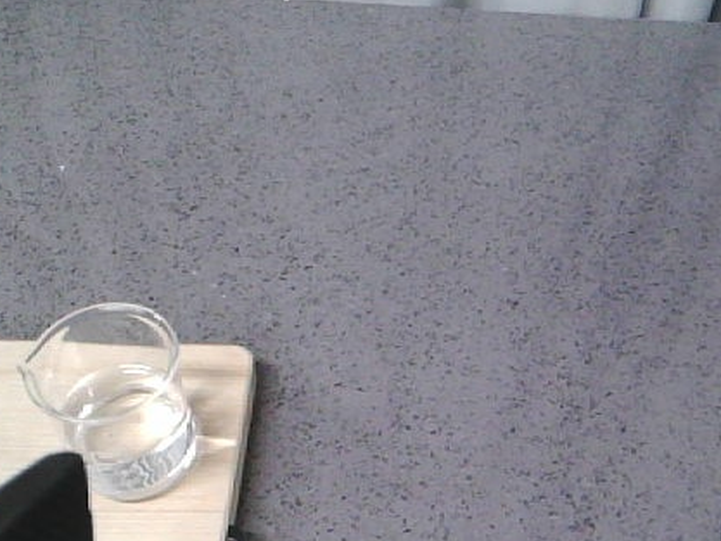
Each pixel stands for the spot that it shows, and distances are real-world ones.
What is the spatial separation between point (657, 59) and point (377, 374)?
314mm

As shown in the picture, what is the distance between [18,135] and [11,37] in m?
0.10

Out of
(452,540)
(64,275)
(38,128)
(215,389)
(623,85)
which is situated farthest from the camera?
(623,85)

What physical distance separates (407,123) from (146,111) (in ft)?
0.50

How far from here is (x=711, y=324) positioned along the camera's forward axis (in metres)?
0.40

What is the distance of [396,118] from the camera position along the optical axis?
1.662 feet

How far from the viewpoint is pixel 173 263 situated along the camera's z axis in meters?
0.43

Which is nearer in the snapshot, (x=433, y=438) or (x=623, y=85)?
(x=433, y=438)

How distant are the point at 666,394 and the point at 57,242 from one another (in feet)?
0.99

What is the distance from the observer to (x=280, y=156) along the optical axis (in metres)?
0.48

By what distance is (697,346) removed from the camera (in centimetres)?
38.8

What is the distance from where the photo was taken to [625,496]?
0.34m

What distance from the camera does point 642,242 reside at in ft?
1.43

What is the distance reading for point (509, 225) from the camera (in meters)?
0.44

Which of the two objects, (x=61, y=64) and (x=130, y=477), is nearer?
(x=130, y=477)

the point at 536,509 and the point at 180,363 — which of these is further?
the point at 180,363

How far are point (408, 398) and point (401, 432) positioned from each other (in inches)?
0.71

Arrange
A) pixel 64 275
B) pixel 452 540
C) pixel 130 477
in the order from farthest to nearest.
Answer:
pixel 64 275 → pixel 452 540 → pixel 130 477

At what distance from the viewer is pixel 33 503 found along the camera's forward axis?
0.10 metres

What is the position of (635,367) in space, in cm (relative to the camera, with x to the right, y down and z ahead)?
(12.6, 4.5, 38.1)

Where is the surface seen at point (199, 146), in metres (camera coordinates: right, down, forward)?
(-0.090, -0.070, 0.487)

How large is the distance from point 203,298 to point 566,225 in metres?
0.19

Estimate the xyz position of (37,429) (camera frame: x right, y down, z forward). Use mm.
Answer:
(-125, 62, 342)
